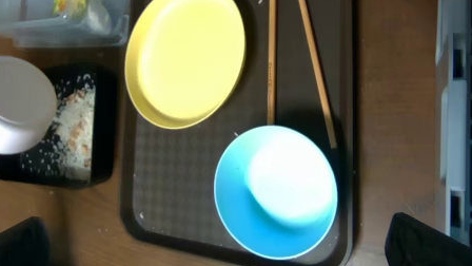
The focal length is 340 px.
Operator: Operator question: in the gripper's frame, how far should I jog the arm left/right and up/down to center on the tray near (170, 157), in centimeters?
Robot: 5.4 centimeters left / 15.5 centimeters down.
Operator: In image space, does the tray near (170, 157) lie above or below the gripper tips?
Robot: Above.
